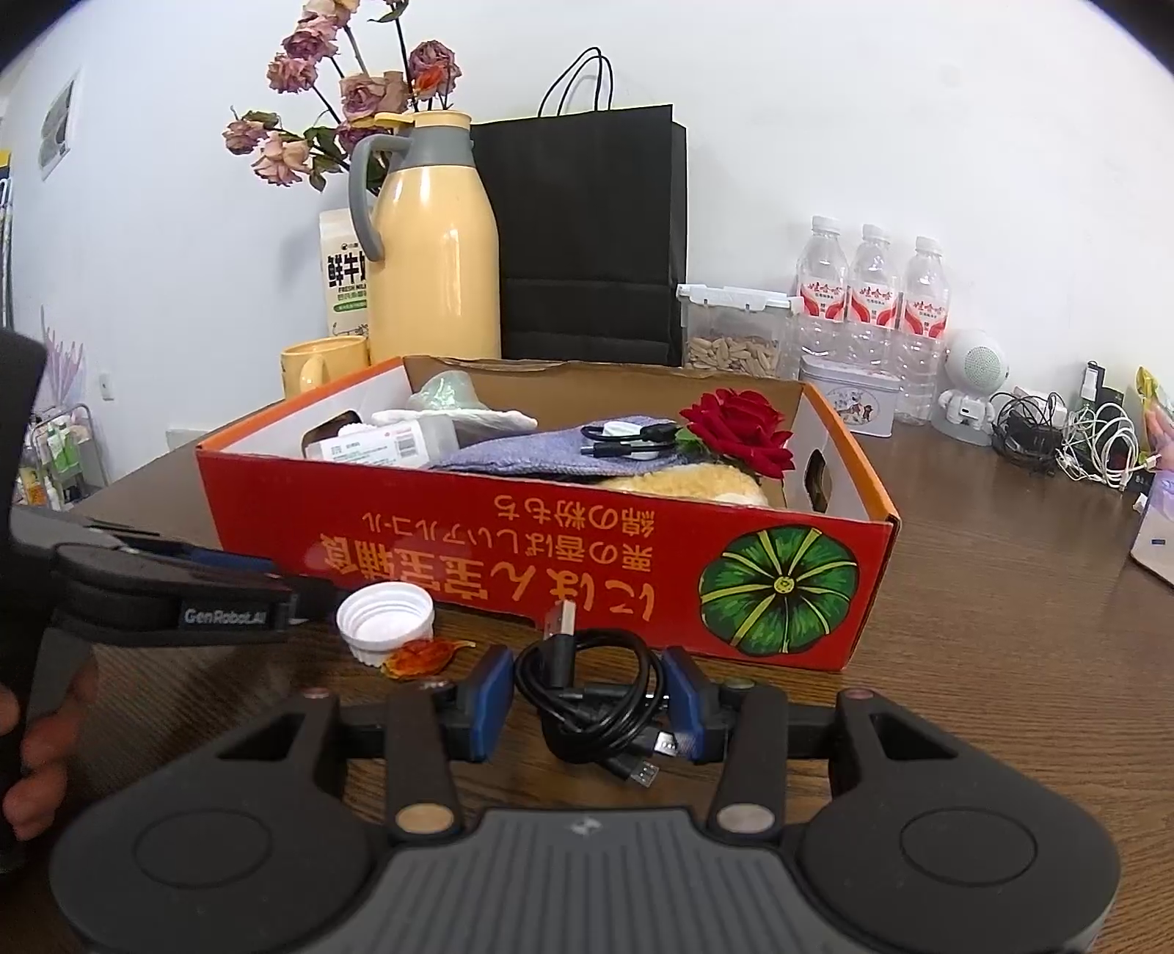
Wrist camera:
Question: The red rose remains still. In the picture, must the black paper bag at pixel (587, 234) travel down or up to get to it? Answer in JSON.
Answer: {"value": "down"}

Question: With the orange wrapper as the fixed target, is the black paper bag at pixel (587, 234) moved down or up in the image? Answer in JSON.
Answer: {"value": "down"}

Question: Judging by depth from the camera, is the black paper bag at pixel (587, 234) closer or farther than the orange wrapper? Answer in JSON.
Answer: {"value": "farther"}

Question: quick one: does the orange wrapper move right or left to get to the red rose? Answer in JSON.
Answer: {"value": "right"}

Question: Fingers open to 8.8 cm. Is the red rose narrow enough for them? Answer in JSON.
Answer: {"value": true}

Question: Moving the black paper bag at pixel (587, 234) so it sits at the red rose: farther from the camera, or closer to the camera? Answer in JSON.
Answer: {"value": "closer"}

